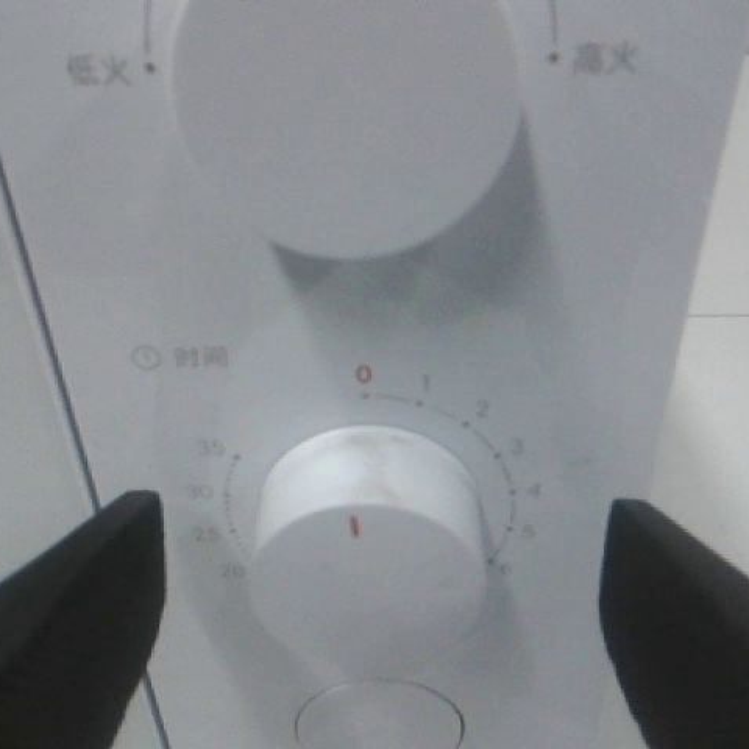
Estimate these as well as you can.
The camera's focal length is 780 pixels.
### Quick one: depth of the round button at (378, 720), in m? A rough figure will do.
0.16 m.

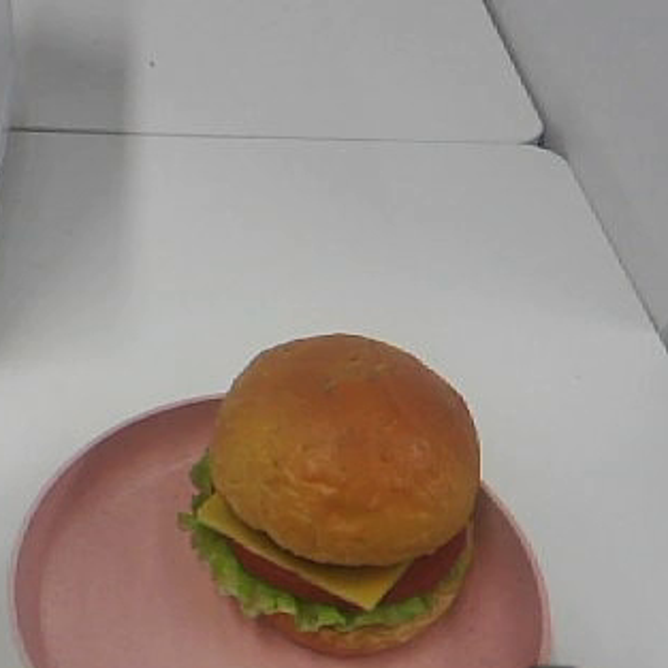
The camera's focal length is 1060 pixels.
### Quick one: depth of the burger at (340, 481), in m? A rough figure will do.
0.35 m.

